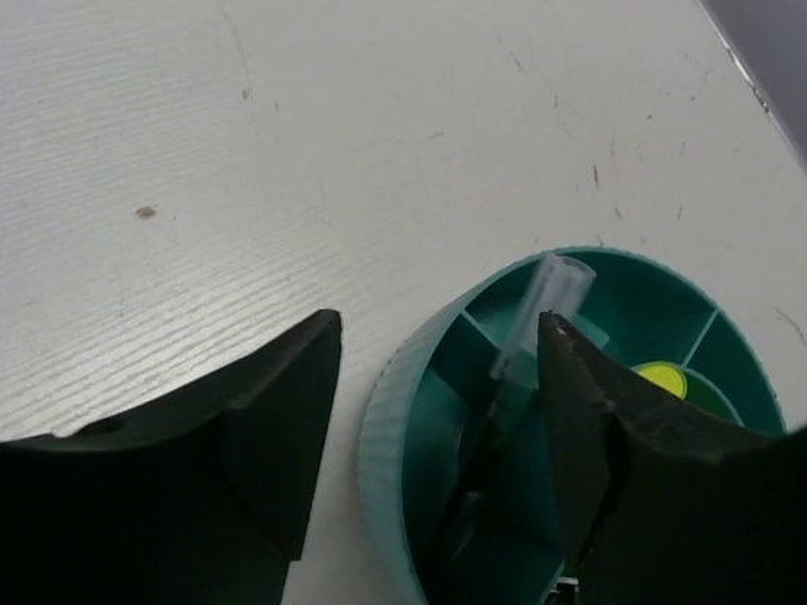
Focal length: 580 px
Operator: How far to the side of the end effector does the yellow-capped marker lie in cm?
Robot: Right: 6.7 centimetres
